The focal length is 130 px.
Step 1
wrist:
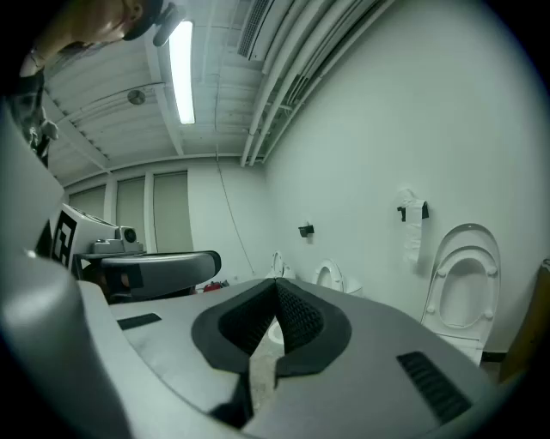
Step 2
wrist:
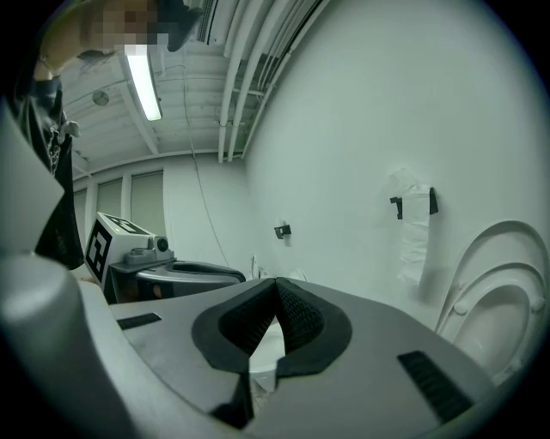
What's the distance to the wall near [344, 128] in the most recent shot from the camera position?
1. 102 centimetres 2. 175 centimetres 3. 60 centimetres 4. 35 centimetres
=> 3
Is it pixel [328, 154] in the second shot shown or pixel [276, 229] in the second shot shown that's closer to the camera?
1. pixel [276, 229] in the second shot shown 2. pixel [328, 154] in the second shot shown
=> 2
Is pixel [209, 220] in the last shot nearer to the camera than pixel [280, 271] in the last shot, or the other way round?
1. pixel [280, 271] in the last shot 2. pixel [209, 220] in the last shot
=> 1
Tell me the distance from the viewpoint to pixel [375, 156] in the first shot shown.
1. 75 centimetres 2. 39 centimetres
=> 1
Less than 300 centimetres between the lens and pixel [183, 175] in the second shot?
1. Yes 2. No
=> 1
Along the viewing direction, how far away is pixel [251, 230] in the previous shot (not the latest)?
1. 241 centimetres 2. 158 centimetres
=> 1
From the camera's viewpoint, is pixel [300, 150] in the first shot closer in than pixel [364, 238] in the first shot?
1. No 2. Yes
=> 1
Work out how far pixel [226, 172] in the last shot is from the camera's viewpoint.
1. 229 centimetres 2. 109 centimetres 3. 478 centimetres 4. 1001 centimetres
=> 1
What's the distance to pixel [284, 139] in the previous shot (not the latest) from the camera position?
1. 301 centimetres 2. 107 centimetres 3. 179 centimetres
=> 3
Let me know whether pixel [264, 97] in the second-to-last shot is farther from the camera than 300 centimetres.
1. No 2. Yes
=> 1
